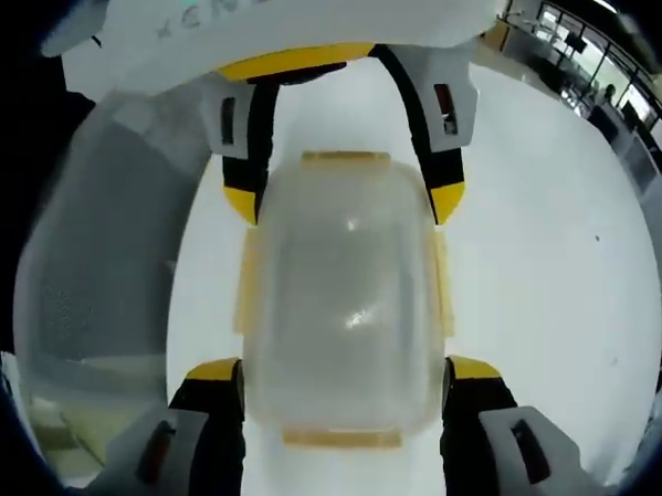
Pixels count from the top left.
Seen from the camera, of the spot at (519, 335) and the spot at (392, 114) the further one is the spot at (392, 114).
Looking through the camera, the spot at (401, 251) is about fifteen centimetres away.
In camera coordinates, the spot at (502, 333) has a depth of seventeen centimetres.
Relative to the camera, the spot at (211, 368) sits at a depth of nine centimetres.
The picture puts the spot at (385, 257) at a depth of fifteen centimetres.
